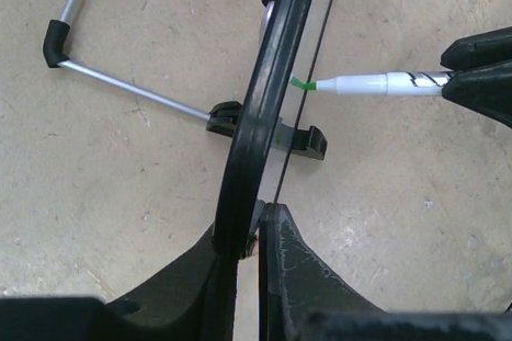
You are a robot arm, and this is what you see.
Forward gap along the gripper's axis between gripper tips and the marker?
1: 10.0 centimeters
2: 6.2 centimeters
Answer: 2
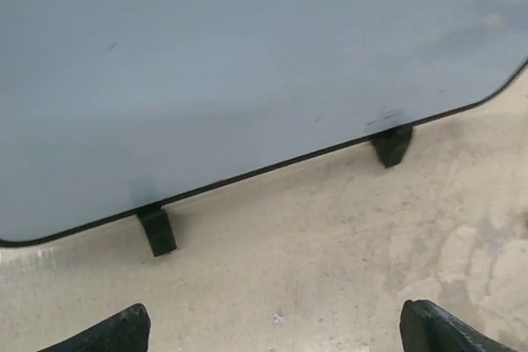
Forward gap along the gripper's axis between gripper tips and the whiteboard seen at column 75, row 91?
1: 4.5 centimeters
2: 2.4 centimeters
Answer: 1
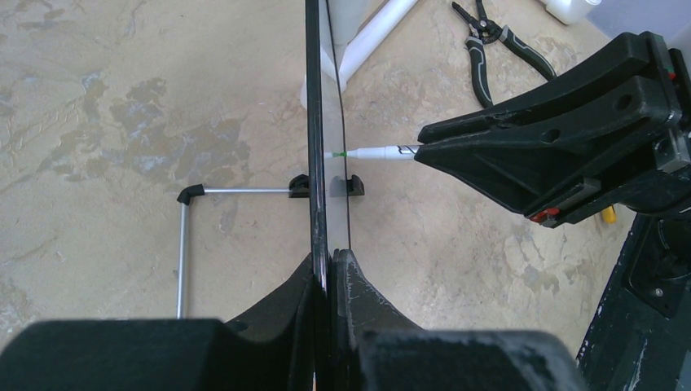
Forward gap along the gripper's axis between gripper tips and the marker?
1: 2.6 centimeters
2: 5.1 centimeters
3: 10.2 centimeters
4: 20.4 centimeters
Answer: 3
